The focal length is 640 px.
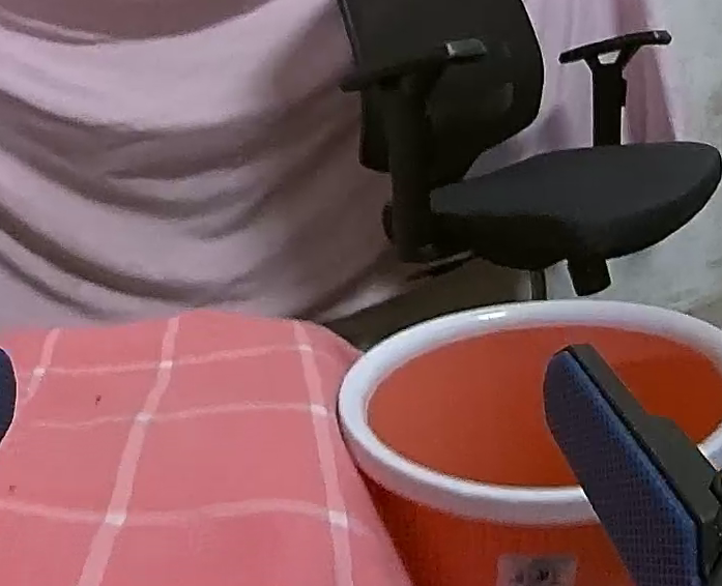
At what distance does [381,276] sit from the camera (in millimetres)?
1269

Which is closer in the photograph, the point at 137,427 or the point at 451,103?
the point at 137,427

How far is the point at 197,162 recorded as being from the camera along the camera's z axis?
3.752 feet

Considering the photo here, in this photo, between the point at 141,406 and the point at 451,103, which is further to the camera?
the point at 451,103

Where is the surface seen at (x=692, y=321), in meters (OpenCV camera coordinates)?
(0.251, 0.032, 0.438)

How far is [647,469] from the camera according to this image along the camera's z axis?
0.08m

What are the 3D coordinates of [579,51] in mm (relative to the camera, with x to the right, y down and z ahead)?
(418, -425, 1071)

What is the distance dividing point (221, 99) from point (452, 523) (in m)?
0.98

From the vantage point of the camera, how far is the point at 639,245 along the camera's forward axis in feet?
2.40

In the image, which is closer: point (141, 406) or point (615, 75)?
point (141, 406)

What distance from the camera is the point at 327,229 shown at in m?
1.23

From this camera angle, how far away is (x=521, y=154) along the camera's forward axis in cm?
124.2

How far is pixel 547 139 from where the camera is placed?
1.24 metres

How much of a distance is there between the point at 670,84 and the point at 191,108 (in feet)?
3.26

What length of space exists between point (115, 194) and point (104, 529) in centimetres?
98.1

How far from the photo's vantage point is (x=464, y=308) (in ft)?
4.56

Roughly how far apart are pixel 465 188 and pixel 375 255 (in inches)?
13.60
